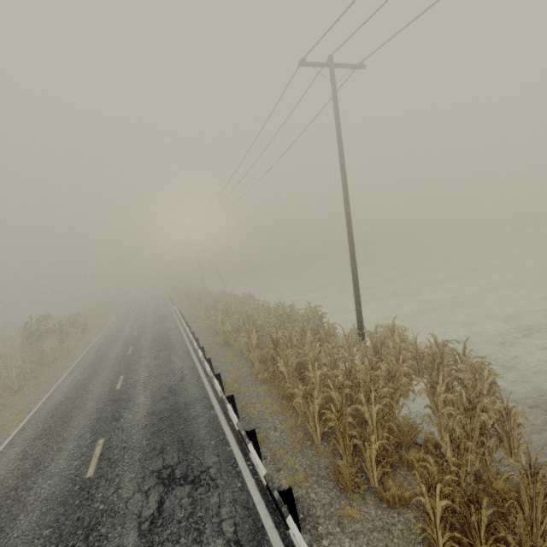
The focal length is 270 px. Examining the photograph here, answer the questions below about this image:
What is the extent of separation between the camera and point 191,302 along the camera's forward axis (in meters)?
30.4

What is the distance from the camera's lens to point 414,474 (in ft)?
18.7

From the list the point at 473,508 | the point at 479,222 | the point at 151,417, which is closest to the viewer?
the point at 473,508

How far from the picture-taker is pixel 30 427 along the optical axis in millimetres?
10836

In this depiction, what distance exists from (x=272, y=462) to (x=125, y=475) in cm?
380

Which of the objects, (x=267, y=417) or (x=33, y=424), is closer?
(x=267, y=417)

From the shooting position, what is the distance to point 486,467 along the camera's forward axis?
576cm

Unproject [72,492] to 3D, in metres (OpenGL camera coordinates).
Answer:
(-4.99, -5.44, -6.78)

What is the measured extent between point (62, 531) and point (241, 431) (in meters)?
4.07

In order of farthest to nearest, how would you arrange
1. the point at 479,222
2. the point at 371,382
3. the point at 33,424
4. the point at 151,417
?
the point at 479,222, the point at 33,424, the point at 151,417, the point at 371,382

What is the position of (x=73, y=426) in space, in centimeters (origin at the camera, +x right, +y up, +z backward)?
(-740, -563, -1009)

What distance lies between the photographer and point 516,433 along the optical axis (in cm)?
549

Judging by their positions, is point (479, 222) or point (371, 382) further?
point (479, 222)

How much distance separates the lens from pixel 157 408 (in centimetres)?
1014

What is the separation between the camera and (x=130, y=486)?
659 centimetres

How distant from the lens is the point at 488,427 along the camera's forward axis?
5516 mm

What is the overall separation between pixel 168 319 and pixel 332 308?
16.7m

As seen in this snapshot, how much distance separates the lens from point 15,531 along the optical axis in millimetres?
6012

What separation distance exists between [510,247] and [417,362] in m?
32.9

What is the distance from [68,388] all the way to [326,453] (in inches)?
558

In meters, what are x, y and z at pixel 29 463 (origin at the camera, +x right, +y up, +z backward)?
(-7.50, -5.84, -8.41)

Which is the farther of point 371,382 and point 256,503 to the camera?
point 371,382
